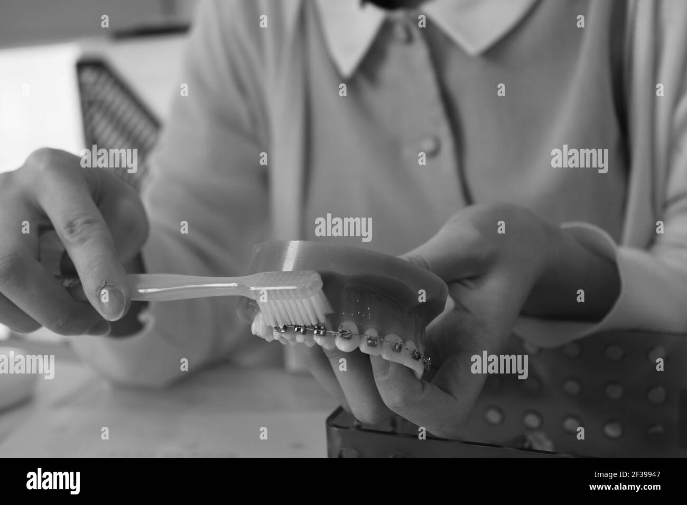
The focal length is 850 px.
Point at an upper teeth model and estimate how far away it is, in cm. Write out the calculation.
Location: (356, 301)
Edges: (251, 270), (428, 321)
Size in the image = sqrt((428 - 251)**2 + (321 - 270)**2) = 184 px
Physical size ~ 6.7 cm
Depth = focal length * physical size / size in the image = 850 * 6.7 / 184 = 31.0 cm
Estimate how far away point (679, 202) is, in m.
0.500
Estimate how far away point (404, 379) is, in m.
0.318
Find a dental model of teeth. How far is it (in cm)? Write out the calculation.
Location: (347, 342)
Edges: (253, 324), (430, 358)
Size in the image = sqrt((430 - 253)**2 + (358 - 324)**2) = 180 px
Physical size ~ 6.6 cm
Depth = focal length * physical size / size in the image = 850 * 6.6 / 180 = 31.2 cm
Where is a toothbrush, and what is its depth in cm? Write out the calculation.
Location: (256, 287)
Edges: (59, 278), (327, 301)
Size in the image = sqrt((327 - 59)**2 + (301 - 278)**2) = 269 px
Physical size ~ 10.1 cm
Depth = focal length * physical size / size in the image = 850 * 10.1 / 269 = 31.9 cm
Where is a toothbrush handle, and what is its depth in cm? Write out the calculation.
Location: (176, 287)
Edges: (63, 284), (258, 290)
Size in the image = sqrt((258 - 63)**2 + (290 - 284)**2) = 195 px
Physical size ~ 7.9 cm
Depth = focal length * physical size / size in the image = 850 * 7.9 / 195 = 34.4 cm
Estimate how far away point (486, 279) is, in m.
0.362
